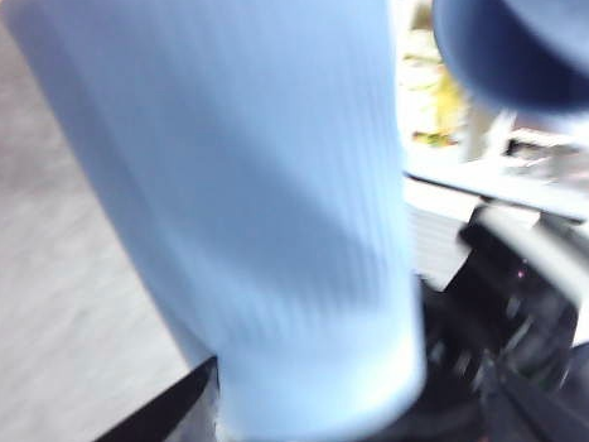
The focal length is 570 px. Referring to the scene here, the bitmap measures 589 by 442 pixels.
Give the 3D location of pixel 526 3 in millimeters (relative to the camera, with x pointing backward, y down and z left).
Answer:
(-81, -31, -33)

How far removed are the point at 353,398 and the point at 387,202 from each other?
0.054 meters

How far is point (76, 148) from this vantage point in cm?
11.9

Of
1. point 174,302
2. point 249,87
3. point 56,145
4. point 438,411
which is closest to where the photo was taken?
point 249,87

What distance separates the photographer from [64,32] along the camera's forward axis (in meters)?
0.102

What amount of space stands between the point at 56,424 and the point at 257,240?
0.903 feet

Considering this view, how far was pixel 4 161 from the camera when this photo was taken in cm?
25.2

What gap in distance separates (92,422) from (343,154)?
1.076 feet

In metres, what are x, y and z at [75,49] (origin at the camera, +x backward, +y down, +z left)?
(-0.103, -0.029, 0.037)

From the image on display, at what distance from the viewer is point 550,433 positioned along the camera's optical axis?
0.087 m

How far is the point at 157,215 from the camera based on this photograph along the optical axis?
0.390 ft

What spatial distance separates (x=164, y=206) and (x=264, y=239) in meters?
0.021

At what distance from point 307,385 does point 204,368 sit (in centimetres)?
3.1

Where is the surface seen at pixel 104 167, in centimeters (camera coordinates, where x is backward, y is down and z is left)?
(-11.7, -1.0, 3.7)

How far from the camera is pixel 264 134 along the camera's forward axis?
0.107m

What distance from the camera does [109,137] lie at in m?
0.111

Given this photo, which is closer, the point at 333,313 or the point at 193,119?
the point at 193,119

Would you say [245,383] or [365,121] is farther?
[245,383]

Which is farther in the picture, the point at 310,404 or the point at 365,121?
the point at 310,404

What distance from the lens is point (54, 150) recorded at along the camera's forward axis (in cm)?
28.0

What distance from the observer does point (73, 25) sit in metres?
0.101

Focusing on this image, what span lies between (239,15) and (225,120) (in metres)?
0.018

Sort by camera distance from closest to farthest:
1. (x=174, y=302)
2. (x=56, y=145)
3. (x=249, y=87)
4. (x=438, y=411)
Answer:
(x=249, y=87) < (x=174, y=302) < (x=438, y=411) < (x=56, y=145)
